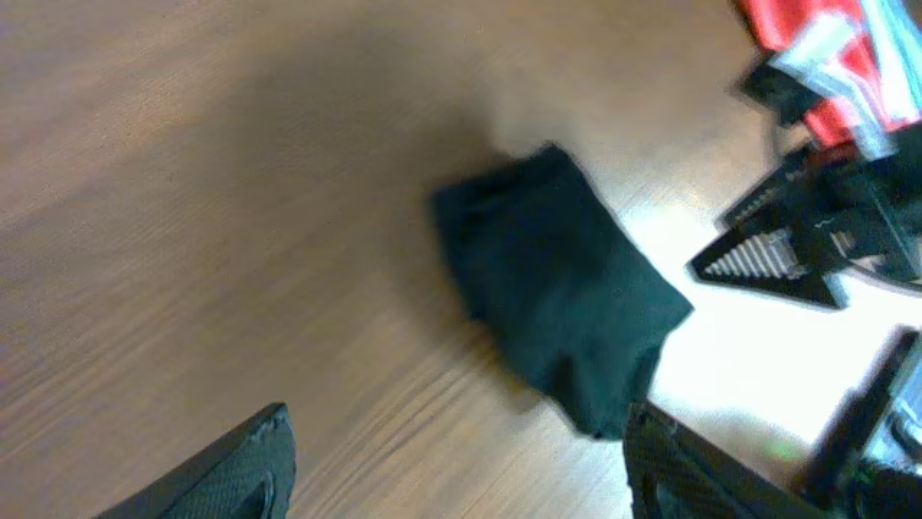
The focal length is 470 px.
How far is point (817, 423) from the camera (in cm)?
46.7
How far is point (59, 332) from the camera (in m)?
0.278
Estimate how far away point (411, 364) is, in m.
0.344
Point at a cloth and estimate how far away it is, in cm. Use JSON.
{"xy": [581, 310], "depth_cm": 34.0}
